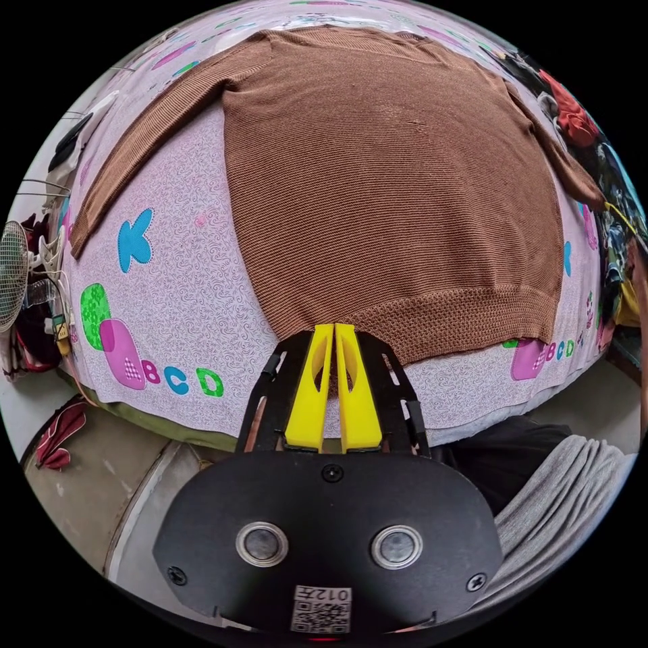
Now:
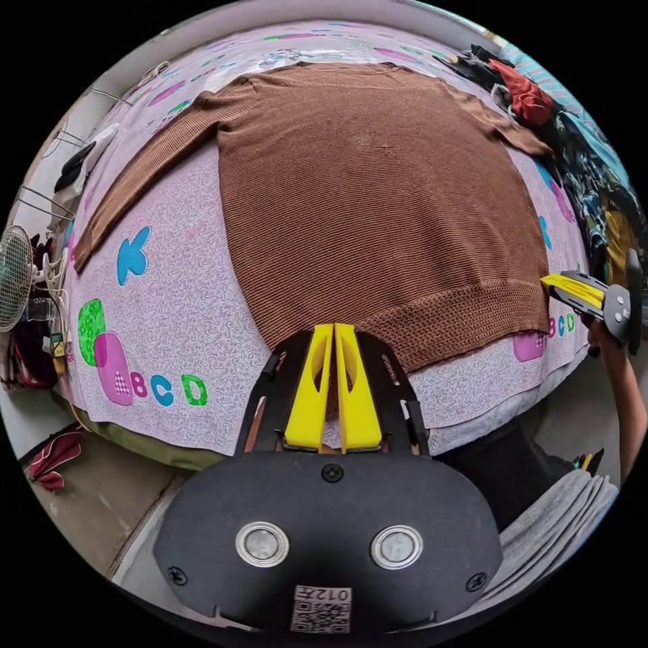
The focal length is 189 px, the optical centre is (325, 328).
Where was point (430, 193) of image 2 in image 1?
[460, 183]
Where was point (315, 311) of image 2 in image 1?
[322, 294]
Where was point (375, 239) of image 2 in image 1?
[394, 223]
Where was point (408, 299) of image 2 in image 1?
[419, 292]
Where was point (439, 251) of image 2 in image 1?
[458, 246]
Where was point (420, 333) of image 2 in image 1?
[424, 327]
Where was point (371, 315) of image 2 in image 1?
[379, 303]
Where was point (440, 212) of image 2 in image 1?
[466, 204]
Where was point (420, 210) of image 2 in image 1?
[446, 198]
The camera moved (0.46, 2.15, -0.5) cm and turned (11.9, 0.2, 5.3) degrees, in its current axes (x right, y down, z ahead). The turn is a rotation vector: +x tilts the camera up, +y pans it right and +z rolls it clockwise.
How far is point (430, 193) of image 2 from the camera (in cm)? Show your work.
Match in image 1: (460, 183)
Lens distortion: too large to triangulate
Depth by eye ≈ 16.7 cm
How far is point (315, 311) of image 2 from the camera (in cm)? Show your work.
Match in image 1: (322, 294)
Lens distortion: small
Corrected for the turn = (322, 294) rotated by (-11.9, -0.2, -5.3) degrees = (320, 334)
Shift in y = 334 - 311 = 23 px
Pixels from centre = 334 - 328 = 6 px
Depth = (focal length * move down - pixels from centre * move ahead) / shift = (189 * 2.15 - 6 * (-0.5)) / 23 = (406.35 - (-3)) / 23 = 409.35 / 23 = 17.8 cm
